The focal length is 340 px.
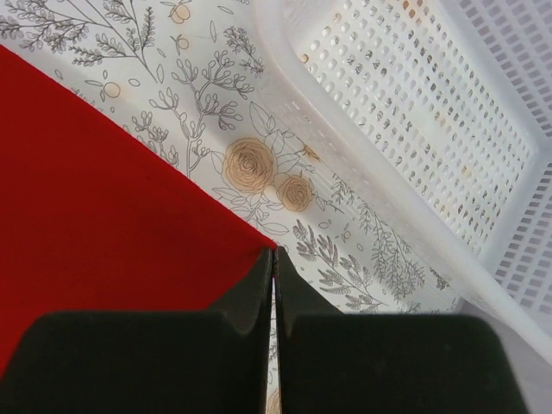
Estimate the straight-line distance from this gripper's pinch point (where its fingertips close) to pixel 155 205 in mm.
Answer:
69

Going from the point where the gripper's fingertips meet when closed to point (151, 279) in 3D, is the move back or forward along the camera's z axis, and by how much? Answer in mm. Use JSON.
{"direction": "forward", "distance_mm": 29}

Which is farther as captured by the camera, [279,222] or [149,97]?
[279,222]

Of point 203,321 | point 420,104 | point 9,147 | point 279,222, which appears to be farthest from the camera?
point 420,104

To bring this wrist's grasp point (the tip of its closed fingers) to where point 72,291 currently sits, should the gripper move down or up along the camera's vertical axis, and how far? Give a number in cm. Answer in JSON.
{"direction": "down", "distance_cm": 2.1}

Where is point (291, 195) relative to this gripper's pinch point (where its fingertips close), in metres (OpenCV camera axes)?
(0.013, -0.031, 0.103)

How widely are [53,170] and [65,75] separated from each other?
0.227 ft

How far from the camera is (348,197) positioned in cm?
27.3

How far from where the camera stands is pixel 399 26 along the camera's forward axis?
288 millimetres

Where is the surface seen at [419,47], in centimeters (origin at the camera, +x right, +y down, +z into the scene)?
(12.7, -14.4, 29.7)

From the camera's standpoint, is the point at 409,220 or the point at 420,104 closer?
the point at 409,220

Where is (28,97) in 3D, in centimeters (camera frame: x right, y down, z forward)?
(-11.2, -5.1, 15.1)

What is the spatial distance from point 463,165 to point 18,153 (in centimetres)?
34.2

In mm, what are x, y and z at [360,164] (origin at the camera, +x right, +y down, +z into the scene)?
(37, -20, 147)

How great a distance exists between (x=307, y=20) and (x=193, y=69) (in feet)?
0.32

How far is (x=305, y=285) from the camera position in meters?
0.10

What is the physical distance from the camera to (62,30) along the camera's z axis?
0.19 m

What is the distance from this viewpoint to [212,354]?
1.37 inches

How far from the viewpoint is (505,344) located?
312mm

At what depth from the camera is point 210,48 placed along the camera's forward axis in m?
0.23

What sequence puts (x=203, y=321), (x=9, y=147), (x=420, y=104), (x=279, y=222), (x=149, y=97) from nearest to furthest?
(x=203, y=321) → (x=9, y=147) → (x=149, y=97) → (x=279, y=222) → (x=420, y=104)

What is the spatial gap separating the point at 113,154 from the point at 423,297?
27.8 centimetres

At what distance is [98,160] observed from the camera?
16.3cm

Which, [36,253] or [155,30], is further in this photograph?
[155,30]

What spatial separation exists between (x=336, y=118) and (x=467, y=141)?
0.24 metres

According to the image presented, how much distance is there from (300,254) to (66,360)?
0.748ft

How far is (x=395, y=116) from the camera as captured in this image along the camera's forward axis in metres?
0.29
